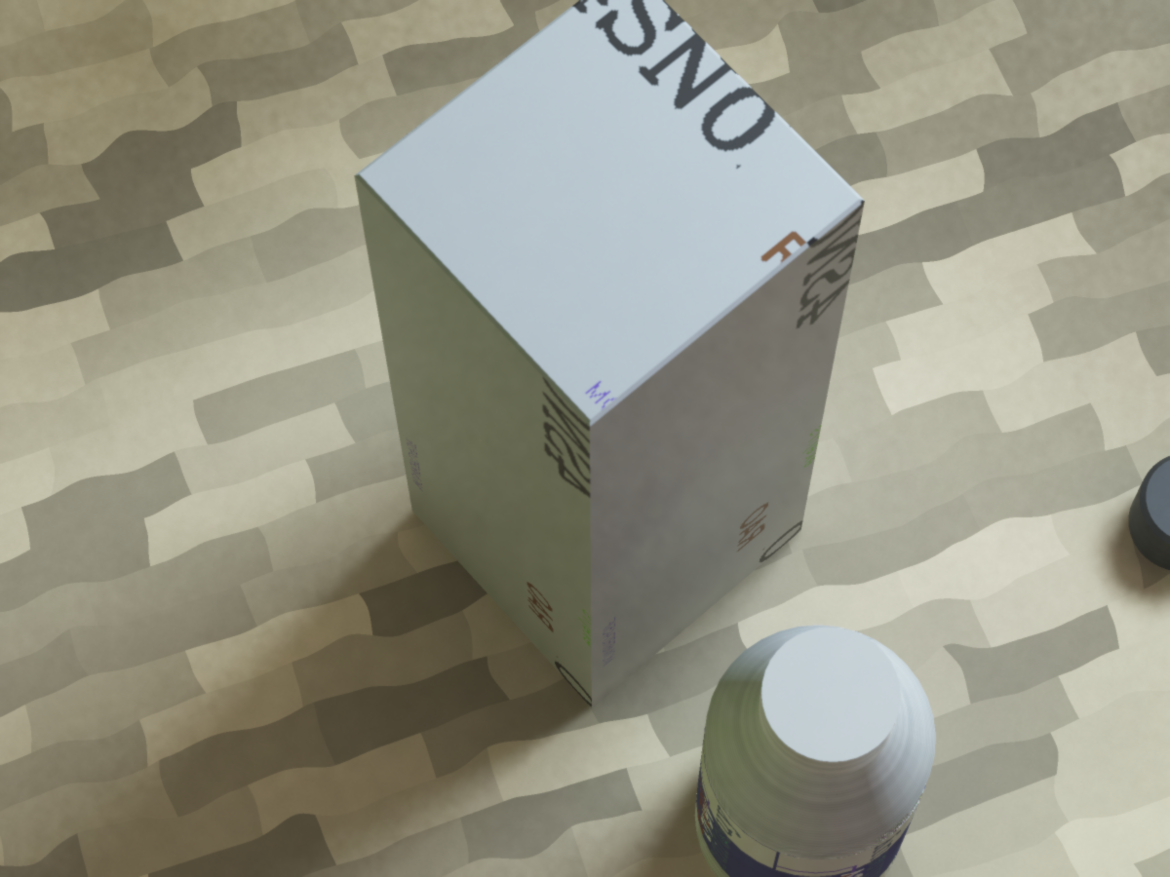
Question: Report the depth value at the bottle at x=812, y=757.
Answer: 655 mm

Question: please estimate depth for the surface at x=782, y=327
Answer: 630 mm

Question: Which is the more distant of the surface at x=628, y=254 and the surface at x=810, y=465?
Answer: the surface at x=810, y=465

